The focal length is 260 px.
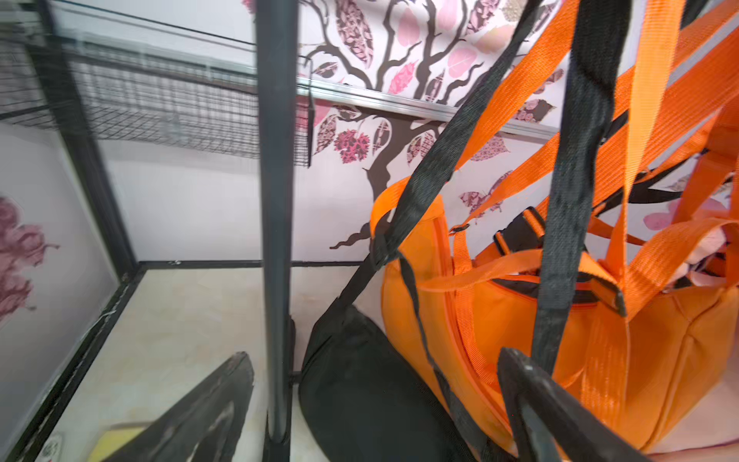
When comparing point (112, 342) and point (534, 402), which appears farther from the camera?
point (112, 342)

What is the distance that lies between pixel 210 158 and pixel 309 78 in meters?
0.253

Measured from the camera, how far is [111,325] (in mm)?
470

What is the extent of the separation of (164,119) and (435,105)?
0.531 meters

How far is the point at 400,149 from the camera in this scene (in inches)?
25.21

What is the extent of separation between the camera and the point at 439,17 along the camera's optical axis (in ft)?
1.619

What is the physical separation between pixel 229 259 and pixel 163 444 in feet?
2.199

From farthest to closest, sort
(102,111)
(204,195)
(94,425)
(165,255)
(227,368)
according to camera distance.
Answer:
(165,255)
(204,195)
(102,111)
(94,425)
(227,368)

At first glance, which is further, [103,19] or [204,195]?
[204,195]

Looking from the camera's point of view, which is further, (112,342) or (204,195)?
(204,195)

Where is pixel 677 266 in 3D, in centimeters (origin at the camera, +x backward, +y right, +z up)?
(-21.6, 25.6, -3.6)

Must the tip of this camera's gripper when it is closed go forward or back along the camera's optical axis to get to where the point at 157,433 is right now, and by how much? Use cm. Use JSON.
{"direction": "back", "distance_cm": 2.8}

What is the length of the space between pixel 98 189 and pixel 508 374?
0.677m

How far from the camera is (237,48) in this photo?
0.440 meters

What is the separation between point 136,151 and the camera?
1.580 feet

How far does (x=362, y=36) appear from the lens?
479 millimetres

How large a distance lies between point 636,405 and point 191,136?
0.716 metres

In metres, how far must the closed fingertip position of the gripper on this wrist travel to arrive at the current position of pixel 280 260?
0.115

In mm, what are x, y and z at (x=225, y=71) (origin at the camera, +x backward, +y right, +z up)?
(-444, -253, 242)

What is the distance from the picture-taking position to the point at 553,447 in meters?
0.060

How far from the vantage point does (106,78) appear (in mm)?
410

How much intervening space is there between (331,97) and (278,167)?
409 mm

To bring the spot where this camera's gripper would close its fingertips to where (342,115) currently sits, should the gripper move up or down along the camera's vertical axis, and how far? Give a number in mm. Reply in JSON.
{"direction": "up", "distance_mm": 265}

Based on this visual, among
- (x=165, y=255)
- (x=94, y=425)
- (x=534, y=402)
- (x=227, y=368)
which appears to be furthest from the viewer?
(x=165, y=255)

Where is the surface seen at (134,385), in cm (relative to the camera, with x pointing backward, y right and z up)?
(-40.6, -37.4, -24.2)

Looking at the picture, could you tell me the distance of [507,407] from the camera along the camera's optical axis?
0.081 metres

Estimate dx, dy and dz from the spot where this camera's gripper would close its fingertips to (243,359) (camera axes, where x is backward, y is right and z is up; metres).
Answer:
(-0.002, -0.049, 0.002)
